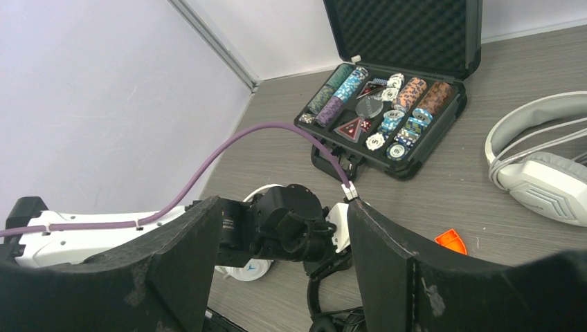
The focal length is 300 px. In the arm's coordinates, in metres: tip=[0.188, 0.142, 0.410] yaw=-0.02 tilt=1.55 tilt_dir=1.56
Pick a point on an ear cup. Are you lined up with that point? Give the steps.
Ear cup: pixel (549, 159)
Spot straight below the gripper: below the picture
Gap right in the picture ≈ 0.195 m
Gap up in the picture ≈ 0.159 m
Picture right, in the arm's axes = (cos(yaw), sin(yaw)) = (cos(-0.02), sin(-0.02)) = (1.000, -0.020)
Picture up, in the arm's axes = (-sin(yaw), cos(yaw)) = (0.020, 1.000)
Move = gap right * picture right + gap up * picture up = 0.195 * (1.000, -0.020) + 0.159 * (0.020, 1.000) = (0.198, 0.155) m
Target = tip + move = (0.188, 0.142) + (0.198, 0.155) = (0.386, 0.297) m
Distance to move = sqrt(0.198^2 + 0.155^2) = 0.251 m
Lined up (within 0.02 m)? 0.251 >= 0.02, so no
